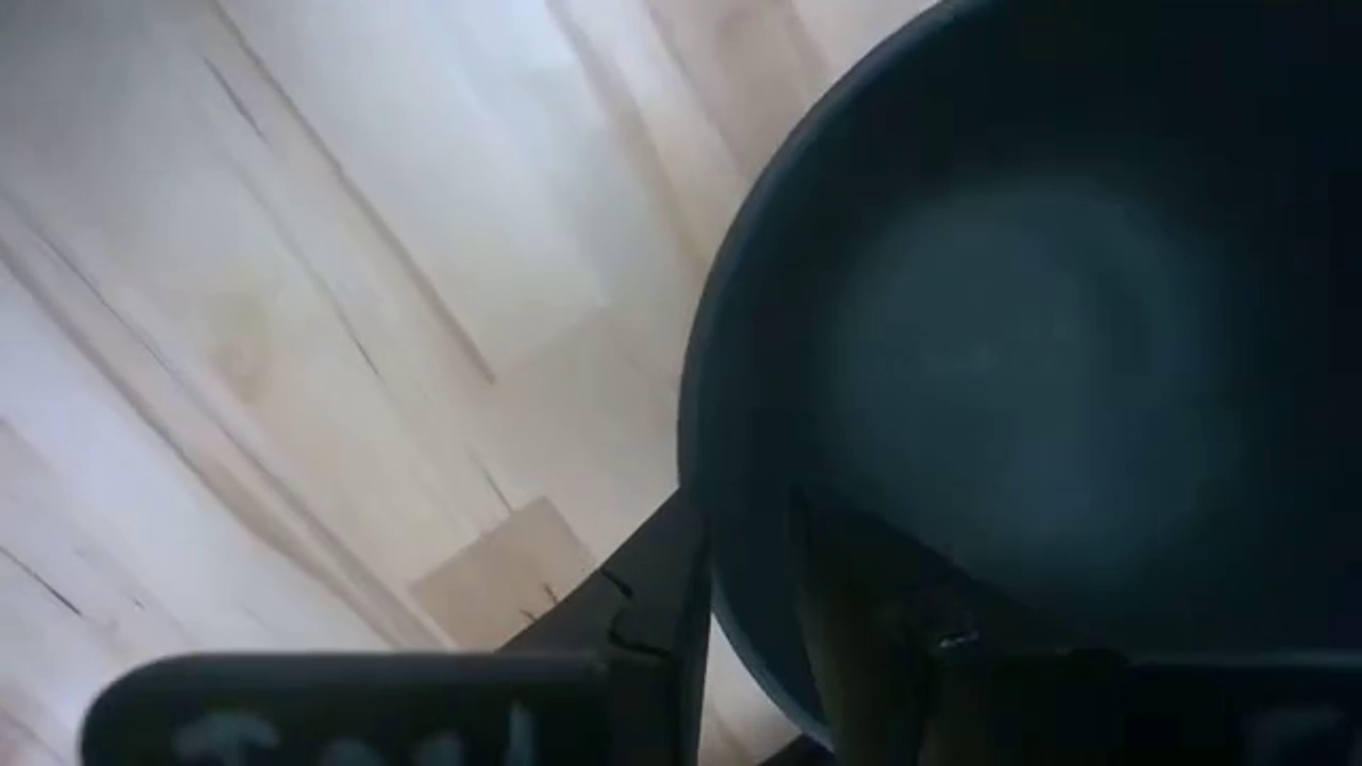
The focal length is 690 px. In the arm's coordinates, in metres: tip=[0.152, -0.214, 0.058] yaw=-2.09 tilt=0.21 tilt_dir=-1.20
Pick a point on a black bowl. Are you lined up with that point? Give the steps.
Black bowl: pixel (1022, 364)
Going straight down, the gripper lands at: (686, 404)
Gap right in the picture: about 0.070 m
Gap up in the picture: about 0.014 m
Picture right, in the arm's axes = (cos(yaw), sin(yaw)) = (cos(-2.09), sin(-2.09)) = (-0.496, -0.868)
Picture up, in the arm's axes = (-sin(yaw), cos(yaw)) = (0.868, -0.496)
Move = gap right * picture right + gap up * picture up = 0.070 * (-0.496, -0.868) + 0.014 * (0.868, -0.496) = (-0.023, -0.068) m
Goal = tip + move = (0.152, -0.214) + (-0.023, -0.068) = (0.129, -0.282) m
Length of the move = sqrt((-0.023)^2 + (-0.068)^2) = 0.072 m
Lined up (within 0.02 m)? 0.072 >= 0.02, so no
